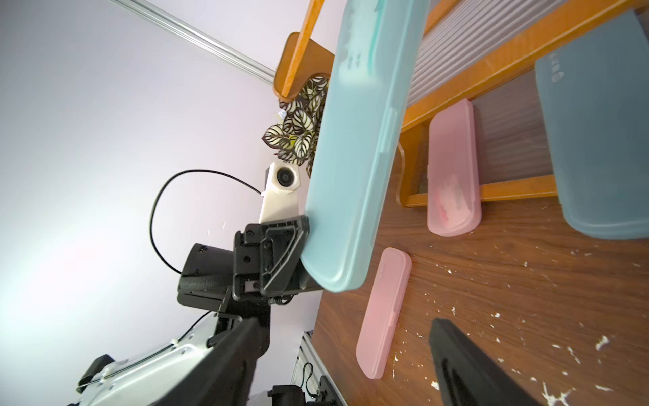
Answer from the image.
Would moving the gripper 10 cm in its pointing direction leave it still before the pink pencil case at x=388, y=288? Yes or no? Yes.
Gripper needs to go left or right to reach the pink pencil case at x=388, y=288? right
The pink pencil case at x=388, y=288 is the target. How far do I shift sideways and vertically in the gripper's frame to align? 10.2 cm to the right and 23.1 cm down.
